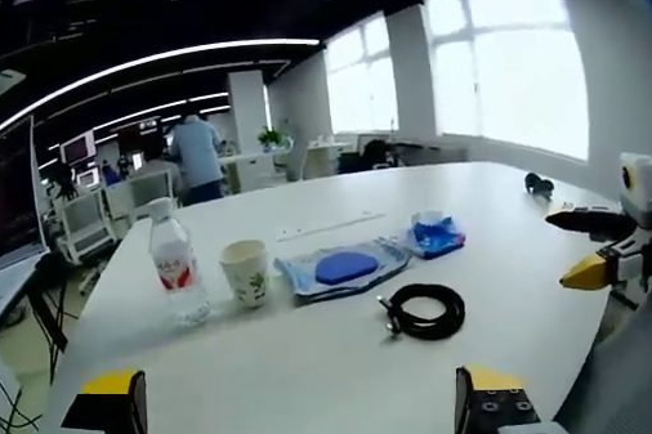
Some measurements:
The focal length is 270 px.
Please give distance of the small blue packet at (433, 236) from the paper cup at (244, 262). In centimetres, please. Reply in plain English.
Straight-line distance, the small blue packet at (433, 236) to the paper cup at (244, 262): 37.7cm.

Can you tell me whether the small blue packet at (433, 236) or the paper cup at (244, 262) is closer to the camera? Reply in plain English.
Looking at the small blue packet at (433, 236) and the paper cup at (244, 262), what sits nearer the lens is the paper cup.

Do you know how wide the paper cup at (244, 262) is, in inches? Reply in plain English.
To fit around the paper cup at (244, 262), the fingers should spread 2.3in.

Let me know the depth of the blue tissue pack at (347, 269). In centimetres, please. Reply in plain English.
In camera coordinates, the blue tissue pack at (347, 269) has a depth of 42.9cm.

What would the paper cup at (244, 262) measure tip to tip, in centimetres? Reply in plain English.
Along its longest axis, the paper cup at (244, 262) measures 9.5cm.

